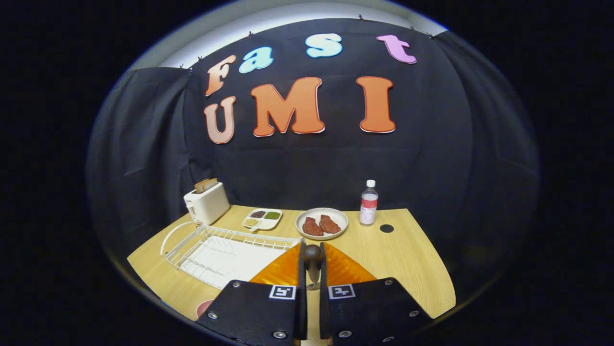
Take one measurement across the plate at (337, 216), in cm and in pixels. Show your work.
Physical span: about 19.6 cm
Opposite edges: (295, 223), (348, 223)
Span in pixels = 348 - 295 = 53 px
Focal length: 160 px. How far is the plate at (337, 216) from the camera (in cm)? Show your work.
Depth = focal length * physical span / span in pixels = 160 * 19.6 / 53 = 59.2 cm
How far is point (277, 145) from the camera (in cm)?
69.6
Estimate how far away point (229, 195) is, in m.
0.91
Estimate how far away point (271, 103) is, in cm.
62.4
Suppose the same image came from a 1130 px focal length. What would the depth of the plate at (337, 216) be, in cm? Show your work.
Depth = focal length * physical span / span in pixels = 1130 * 19.6 / 53 = 417.9 cm
